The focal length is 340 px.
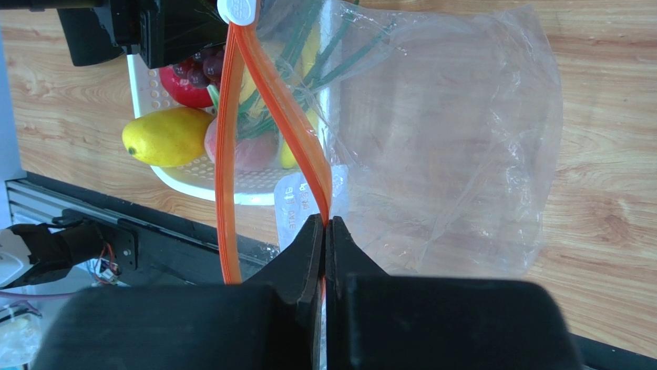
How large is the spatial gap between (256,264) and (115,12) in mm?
339

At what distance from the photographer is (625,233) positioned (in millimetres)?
288

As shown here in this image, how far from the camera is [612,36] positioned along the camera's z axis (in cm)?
26.6

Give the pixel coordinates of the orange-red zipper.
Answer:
(228, 153)

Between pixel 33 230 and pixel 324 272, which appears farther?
pixel 33 230

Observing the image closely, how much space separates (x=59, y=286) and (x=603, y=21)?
37.68 inches

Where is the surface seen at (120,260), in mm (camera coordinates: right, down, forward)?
(-364, 132, 582)

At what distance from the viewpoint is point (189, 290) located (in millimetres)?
34

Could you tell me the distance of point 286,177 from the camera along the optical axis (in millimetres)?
353

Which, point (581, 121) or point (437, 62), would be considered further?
point (437, 62)

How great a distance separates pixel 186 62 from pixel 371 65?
0.598 feet

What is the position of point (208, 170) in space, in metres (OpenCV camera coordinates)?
(-0.141, -0.017, 0.394)

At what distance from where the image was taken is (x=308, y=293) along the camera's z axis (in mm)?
70

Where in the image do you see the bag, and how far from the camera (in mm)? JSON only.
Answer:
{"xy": [450, 138], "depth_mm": 337}

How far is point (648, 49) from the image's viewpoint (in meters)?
0.259

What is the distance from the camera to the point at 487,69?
0.313 metres

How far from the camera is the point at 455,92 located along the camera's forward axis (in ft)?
1.077

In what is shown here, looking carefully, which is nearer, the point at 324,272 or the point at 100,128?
the point at 324,272

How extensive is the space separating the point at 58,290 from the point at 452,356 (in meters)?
0.917
